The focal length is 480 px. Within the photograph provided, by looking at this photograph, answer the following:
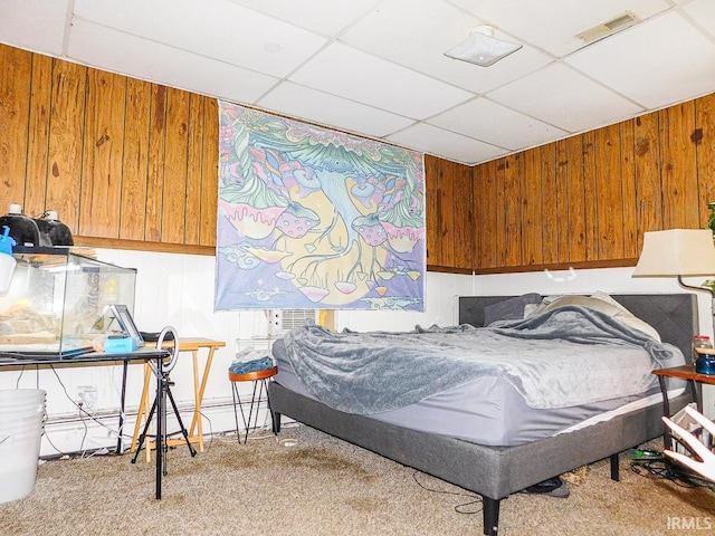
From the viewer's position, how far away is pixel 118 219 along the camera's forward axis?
3146 millimetres

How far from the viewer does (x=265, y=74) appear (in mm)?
3188

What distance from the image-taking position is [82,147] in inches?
120

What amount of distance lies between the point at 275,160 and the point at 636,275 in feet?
8.75

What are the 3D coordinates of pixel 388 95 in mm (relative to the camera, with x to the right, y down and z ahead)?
(224, -1256, 3488)

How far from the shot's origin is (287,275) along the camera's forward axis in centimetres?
369

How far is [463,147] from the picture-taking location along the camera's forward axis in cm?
459

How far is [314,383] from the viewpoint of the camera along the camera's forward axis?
2.76m

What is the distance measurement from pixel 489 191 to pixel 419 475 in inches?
128

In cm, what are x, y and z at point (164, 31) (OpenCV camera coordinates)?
(-108, -133, 270)

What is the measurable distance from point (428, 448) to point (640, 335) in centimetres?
160

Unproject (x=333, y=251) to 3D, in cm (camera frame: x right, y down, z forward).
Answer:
(-20, -13, 395)

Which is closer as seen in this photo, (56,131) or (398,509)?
(398,509)

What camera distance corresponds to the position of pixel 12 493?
2178 mm

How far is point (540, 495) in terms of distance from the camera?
2.27m

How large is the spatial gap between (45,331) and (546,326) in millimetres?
2884

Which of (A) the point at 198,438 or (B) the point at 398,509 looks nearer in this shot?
(B) the point at 398,509

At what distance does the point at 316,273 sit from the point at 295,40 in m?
1.72

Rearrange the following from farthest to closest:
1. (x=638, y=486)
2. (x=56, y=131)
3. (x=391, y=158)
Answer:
(x=391, y=158), (x=56, y=131), (x=638, y=486)

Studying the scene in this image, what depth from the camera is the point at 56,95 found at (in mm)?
2990

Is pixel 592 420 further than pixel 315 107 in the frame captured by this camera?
No

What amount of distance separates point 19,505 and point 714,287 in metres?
3.81

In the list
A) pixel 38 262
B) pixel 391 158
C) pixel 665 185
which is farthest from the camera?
pixel 391 158
